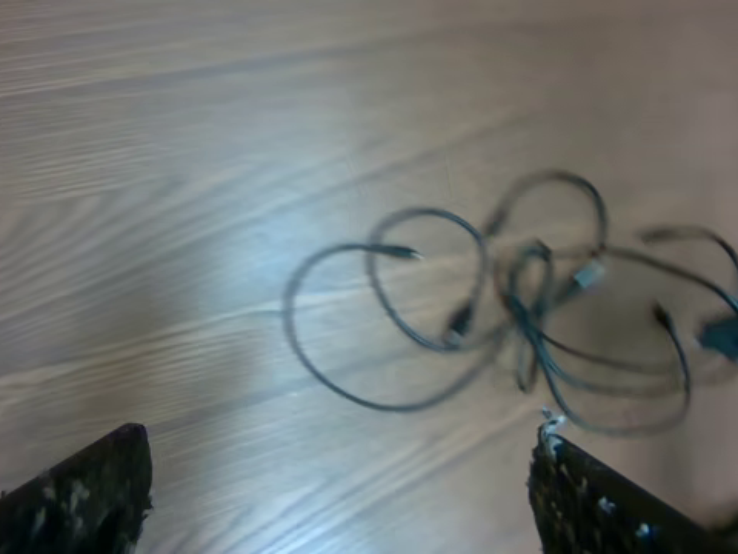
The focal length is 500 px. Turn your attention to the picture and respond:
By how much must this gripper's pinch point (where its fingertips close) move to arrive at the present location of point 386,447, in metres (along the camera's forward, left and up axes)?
(0.365, -0.021, -0.122)

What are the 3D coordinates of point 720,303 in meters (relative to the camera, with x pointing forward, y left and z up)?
(0.589, -0.405, -0.031)

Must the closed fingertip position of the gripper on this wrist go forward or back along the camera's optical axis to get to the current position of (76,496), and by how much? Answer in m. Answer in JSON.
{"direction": "back", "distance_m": 0.027}

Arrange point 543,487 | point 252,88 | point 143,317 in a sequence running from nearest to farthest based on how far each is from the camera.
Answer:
point 543,487 < point 143,317 < point 252,88

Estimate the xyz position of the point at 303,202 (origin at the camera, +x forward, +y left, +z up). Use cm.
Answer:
(44.8, 5.9, 6.7)

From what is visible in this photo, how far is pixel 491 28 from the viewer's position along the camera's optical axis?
20.33 inches

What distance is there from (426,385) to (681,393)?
12.14 inches

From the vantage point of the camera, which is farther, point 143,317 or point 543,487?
point 143,317

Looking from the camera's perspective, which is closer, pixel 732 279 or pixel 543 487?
pixel 543 487

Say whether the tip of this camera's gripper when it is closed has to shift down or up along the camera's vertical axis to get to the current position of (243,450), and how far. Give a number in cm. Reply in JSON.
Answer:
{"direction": "down", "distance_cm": 11.4}

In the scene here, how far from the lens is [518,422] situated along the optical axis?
19.78 inches

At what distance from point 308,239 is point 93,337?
0.639 feet

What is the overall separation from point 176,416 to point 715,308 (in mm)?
592

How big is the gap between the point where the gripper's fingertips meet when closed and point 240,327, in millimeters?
347

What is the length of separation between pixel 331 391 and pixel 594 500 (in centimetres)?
38.5

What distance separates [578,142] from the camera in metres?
0.54

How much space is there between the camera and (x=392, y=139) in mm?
477

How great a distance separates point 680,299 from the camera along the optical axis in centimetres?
57.2

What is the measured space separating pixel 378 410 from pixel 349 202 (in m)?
0.19

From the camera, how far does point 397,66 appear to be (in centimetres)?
48.3

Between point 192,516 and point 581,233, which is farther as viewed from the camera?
point 581,233

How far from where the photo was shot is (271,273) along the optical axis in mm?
436

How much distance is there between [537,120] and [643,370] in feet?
0.96

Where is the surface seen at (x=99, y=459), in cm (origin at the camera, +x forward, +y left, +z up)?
(7.5, 4.2, -2.8)

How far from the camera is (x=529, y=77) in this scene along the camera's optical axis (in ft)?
1.73

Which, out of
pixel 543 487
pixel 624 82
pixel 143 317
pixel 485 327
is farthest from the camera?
pixel 624 82

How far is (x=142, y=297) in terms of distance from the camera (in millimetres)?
403
